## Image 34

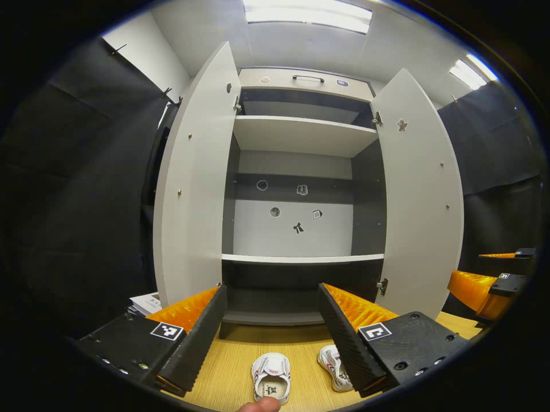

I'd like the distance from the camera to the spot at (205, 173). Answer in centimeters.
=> 32.6 cm
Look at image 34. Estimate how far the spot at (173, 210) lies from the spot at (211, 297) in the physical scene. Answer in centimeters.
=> 14.6 cm
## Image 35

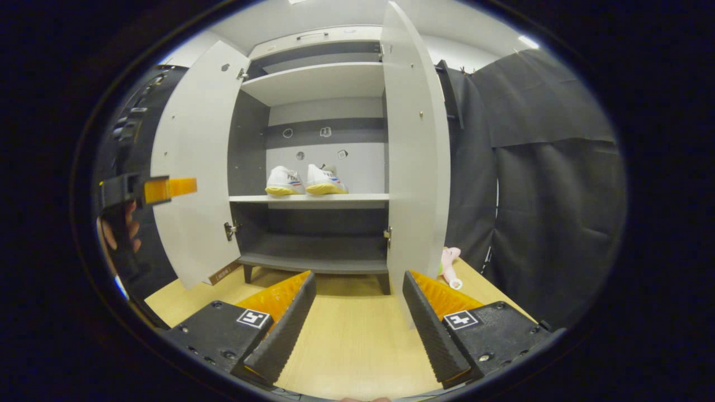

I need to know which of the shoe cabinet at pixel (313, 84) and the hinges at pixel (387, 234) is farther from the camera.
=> The shoe cabinet
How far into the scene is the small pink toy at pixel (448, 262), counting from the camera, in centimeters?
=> 58.9 cm
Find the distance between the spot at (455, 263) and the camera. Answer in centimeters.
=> 65.7 cm
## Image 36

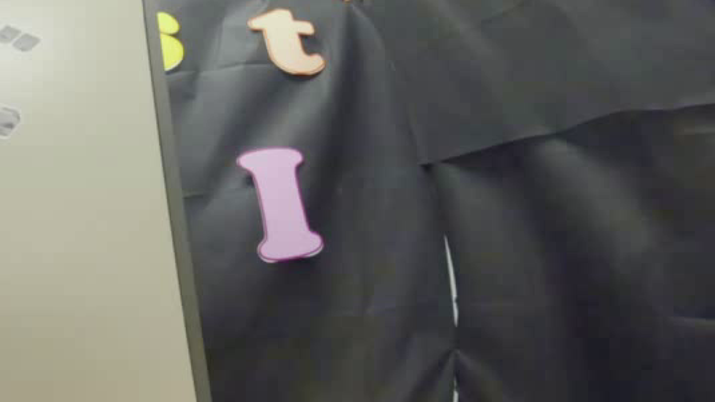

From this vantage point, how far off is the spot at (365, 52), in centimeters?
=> 130.5 cm
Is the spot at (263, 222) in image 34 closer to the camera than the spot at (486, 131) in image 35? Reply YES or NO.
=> YES
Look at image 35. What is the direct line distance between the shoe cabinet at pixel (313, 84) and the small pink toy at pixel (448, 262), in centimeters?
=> 91.3 cm
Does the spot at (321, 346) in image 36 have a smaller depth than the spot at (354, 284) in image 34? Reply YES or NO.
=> NO
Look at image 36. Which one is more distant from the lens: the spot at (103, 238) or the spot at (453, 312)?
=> The spot at (453, 312)
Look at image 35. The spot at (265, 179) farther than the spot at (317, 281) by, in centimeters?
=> 13.7 cm
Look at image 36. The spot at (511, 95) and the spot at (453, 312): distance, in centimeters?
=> 66.8 cm
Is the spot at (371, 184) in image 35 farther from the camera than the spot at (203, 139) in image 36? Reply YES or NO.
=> NO
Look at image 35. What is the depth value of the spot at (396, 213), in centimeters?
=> 34.8 cm
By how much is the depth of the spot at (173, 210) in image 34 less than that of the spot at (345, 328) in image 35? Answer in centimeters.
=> 11.3 cm
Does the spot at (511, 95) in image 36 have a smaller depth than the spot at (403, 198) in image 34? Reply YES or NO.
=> NO
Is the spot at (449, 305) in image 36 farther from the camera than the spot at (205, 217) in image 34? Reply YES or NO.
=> YES
